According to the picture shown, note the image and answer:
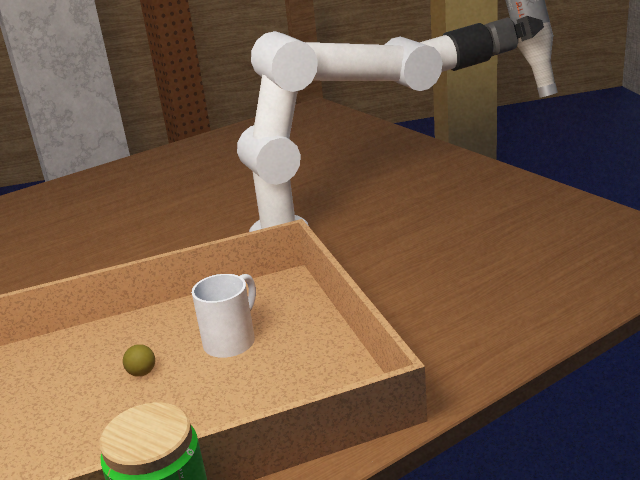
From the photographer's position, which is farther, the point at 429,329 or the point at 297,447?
the point at 429,329

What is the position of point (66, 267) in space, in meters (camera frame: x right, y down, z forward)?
(-0.408, 0.044, 1.260)

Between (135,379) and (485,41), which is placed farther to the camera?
(485,41)

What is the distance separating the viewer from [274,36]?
1.122 m

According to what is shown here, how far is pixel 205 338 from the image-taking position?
3.254 ft

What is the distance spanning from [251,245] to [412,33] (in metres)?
2.857

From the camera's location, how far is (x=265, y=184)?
1.174m

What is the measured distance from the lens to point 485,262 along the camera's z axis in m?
1.142

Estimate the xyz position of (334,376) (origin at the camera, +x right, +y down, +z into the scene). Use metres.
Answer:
(0.017, 0.164, 0.938)

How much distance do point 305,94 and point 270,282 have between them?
2018mm

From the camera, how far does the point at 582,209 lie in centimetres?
125.8

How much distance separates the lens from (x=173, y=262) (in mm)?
1107

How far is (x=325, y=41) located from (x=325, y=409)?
10.184 feet

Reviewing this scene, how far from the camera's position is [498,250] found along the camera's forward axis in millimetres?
1169

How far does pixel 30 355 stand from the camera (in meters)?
1.042

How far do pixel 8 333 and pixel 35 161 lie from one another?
282.6 cm
